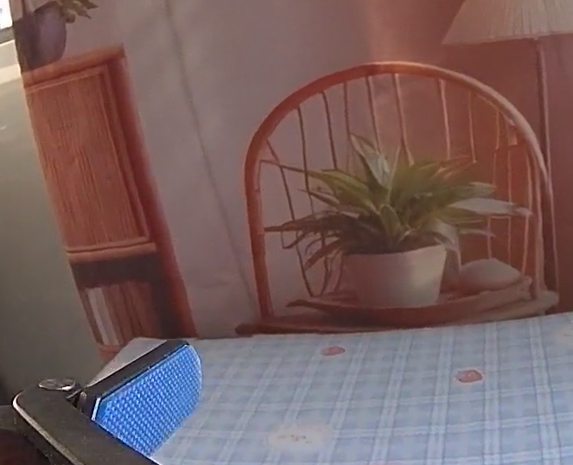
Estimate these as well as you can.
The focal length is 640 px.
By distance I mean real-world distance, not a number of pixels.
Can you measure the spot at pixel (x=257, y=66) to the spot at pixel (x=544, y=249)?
About 46.4 cm

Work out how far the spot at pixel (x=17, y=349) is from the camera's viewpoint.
About 166.4 cm

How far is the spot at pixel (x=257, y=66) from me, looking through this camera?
About 84.2 cm

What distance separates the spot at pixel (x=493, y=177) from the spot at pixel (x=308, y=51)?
About 29.3 cm

